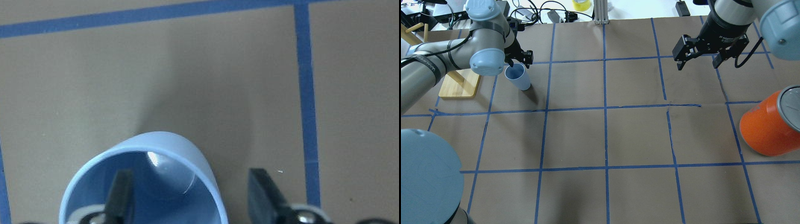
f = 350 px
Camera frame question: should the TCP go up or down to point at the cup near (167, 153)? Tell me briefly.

Direction: up.

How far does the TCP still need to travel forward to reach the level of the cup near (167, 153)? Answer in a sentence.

The cup near (167, 153) is 18 millimetres ahead.

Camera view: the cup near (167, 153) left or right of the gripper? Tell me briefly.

Left, no doubt.

